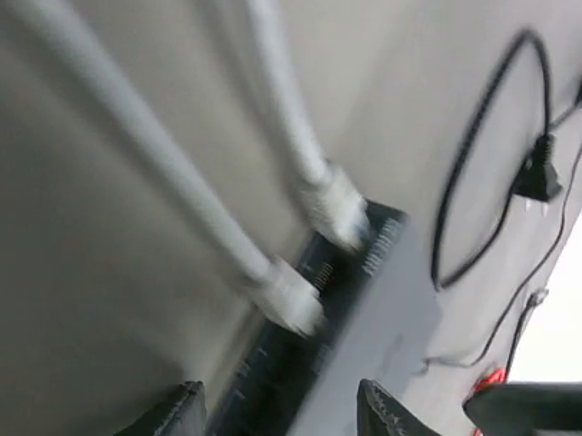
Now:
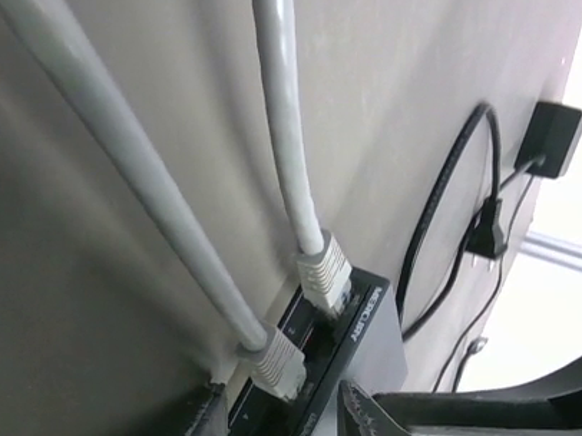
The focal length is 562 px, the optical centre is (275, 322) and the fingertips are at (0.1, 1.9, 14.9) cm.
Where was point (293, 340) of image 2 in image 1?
[307, 276]
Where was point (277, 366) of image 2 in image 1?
[287, 300]
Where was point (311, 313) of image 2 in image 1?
[328, 250]
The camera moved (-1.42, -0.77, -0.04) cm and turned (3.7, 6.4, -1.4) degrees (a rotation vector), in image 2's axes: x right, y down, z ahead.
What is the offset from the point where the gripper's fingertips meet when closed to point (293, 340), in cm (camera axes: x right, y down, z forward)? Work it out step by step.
Same point in image 1: (307, 276)
Lens distortion: small
Corrected for the turn = (307, 276) rotated by (-3.7, -6.4, 1.4) degrees = (245, 312)
Shift in x = 245 − 293 = -48 px
Pixels from centre = 245 − 275 = -30 px
Depth = (focal length × move right − pixels from centre × move ahead) / shift = (562 × (-1.42) − (-30) × (-0.04)) / (-48) = (-798.04 − 1.2) / (-48) = -799.24 / (-48) = 16.7 cm
Right of the camera = (x − centre x) × depth / focal length = (293 − 275) × 16.7 / 562 = 0.5 cm
Down from the camera = (y − centre y) × depth / focal length = (340 − 322) × 16.7 / 562 = 0.5 cm
From the fingertips = (right, down, depth) − fingertips = (0.5, 0.5, 16.7) − (0.1, 1.9, 14.9) = (0.4, -1.4, 1.8) cm
Between the fingers? no
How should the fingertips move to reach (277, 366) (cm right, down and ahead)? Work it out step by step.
Same point in image 1: (287, 300)
Lens distortion: small
Corrected for the turn = (287, 300) rotated by (-3.7, -6.4, 1.4) degrees = (224, 336)
Shift in x = 224 − 277 = -53 px
Pixels from centre = 224 − 275 = -51 px
Depth = (focal length × move right − pixels from centre × move ahead) / shift = (562 × (-1.42) − (-51) × (-0.04)) / (-53) = (-798.04 − 2.04) / (-53) = -800.08 / (-53) = 15.1 cm
Right of the camera = (x − centre x) × depth / focal length = (277 − 275) × 15.1 / 562 = 0.1 cm
Down from the camera = (y − centre y) × depth / focal length = (366 − 322) × 15.1 / 562 = 1.2 cm
From the fingertips = (right, down, depth) − fingertips = (0.1, 1.2, 15.1) − (0.1, 1.9, 14.9) = (0.0, -0.7, 0.2) cm
Between the fingers? maybe
